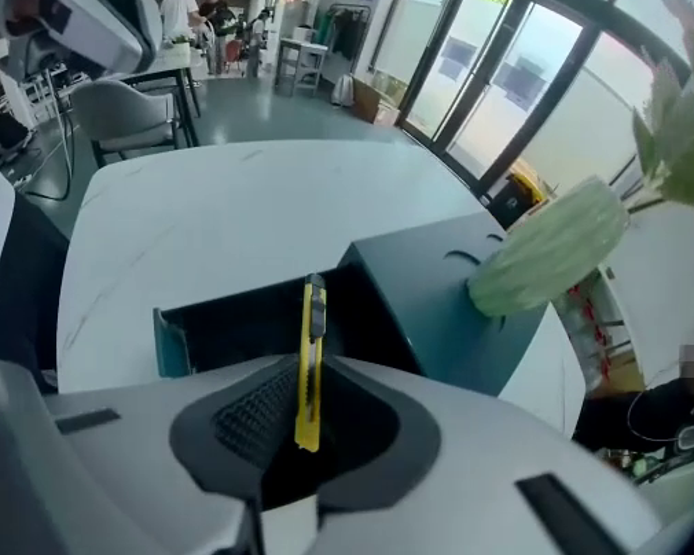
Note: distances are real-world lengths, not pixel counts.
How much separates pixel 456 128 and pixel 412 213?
2.861 meters

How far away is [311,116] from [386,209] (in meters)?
2.573

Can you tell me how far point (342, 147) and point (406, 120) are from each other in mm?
3159

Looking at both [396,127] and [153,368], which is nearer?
[153,368]

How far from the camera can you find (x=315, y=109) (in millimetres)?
2182

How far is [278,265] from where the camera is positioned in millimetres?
200

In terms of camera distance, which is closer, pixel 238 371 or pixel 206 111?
pixel 238 371

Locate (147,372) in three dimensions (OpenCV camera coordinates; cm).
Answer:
(-15.3, 8.3, 11.4)

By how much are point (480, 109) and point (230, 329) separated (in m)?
3.132

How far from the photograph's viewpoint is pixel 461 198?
16.04 inches

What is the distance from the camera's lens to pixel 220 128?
1.438 m

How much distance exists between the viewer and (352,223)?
26.3cm

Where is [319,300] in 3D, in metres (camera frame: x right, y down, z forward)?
(-0.018, 0.015, 0.133)

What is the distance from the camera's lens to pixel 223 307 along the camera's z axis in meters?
0.124

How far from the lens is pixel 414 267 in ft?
0.543

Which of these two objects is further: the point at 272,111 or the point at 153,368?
the point at 272,111

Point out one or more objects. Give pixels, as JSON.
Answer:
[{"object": "slim yellow utility knife", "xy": [311, 361]}]

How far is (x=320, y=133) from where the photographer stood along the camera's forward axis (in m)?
1.883
